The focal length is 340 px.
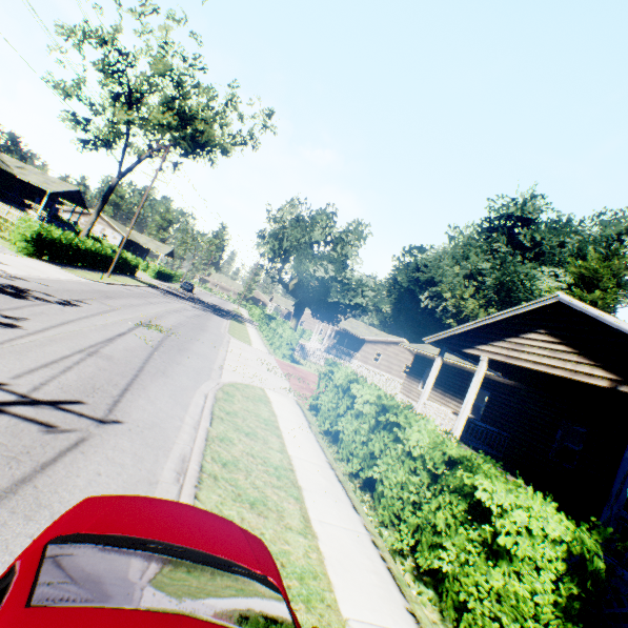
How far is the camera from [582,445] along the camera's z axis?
505 inches

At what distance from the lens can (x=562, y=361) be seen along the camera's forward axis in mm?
9476

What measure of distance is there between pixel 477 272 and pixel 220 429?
58494mm

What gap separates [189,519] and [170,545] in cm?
51

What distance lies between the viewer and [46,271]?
17.7m

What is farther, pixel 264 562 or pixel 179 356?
pixel 179 356

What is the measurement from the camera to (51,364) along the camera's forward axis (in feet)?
23.8

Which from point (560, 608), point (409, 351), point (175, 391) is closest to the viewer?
point (560, 608)

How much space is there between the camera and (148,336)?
13.6 metres

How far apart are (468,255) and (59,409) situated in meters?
62.4

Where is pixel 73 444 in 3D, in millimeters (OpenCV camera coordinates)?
(-3560, 1928, 4997)

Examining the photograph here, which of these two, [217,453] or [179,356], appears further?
[179,356]

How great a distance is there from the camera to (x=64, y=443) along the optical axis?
4937 mm

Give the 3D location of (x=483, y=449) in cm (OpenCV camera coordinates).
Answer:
(763, 611, 1536)

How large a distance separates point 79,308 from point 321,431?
1044 cm

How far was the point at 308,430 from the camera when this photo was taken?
1019cm

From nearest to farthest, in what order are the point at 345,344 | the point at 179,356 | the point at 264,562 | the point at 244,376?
1. the point at 264,562
2. the point at 179,356
3. the point at 244,376
4. the point at 345,344

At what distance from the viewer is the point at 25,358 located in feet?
23.1

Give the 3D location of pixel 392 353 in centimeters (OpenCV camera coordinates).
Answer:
(1159, 586, 4961)

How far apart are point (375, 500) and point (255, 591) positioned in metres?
5.35

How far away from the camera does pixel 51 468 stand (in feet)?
14.2

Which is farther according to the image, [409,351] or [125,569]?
[409,351]

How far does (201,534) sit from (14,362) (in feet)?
20.9
